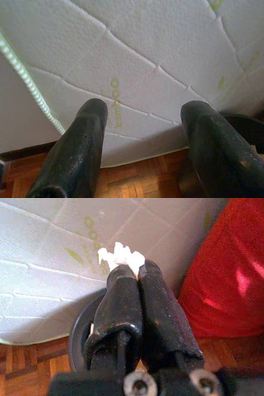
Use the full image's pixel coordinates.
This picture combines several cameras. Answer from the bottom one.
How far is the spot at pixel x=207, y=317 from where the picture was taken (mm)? I'd say 472 mm.
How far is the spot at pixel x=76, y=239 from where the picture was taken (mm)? I'd say 275 mm.
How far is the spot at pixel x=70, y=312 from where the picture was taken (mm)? I'd say 501 mm.
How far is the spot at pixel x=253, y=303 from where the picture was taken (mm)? I'd say 377 mm.
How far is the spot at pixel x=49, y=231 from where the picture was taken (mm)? I'd say 248 mm.
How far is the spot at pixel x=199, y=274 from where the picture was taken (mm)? I'd say 391 mm.
